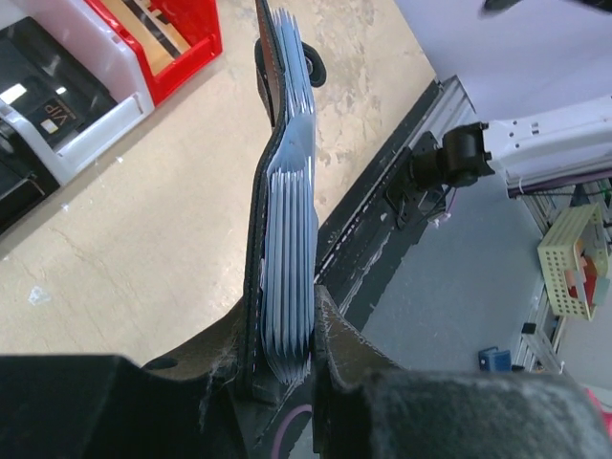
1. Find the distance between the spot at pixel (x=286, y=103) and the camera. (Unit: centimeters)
12.0 centimeters.
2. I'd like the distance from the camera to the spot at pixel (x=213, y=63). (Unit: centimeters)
46.9 centimeters.
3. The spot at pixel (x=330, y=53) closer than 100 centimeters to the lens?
Yep.
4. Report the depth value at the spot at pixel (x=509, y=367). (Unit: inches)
28.5 inches.
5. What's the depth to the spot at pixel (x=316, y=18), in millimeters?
589 millimeters.
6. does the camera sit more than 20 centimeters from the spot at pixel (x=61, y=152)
Yep.
